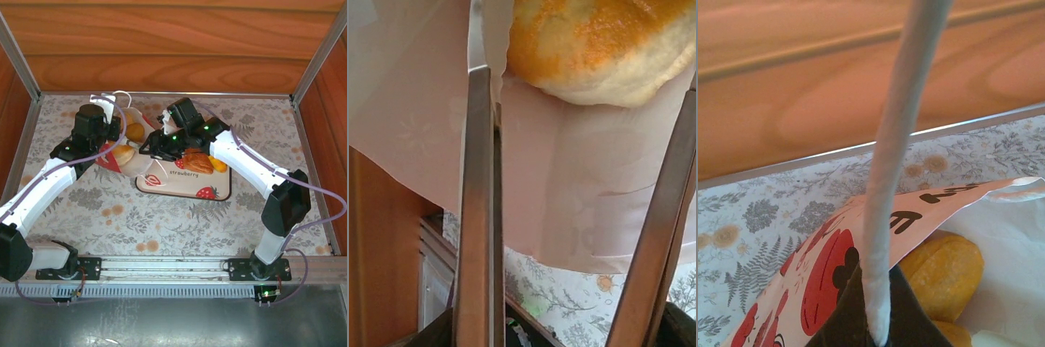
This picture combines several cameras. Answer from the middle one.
Which way must you shift to be aligned with the golden roll seen at x=603, y=47: left or right? Right.
how far till the fingertips are even with the golden roll seen at x=603, y=47 12.0 cm.
Where is the golden roll seen at x=603, y=47 vertically relative to where my hand is pointing, in the wrist camera image? Up: 5.8 cm.
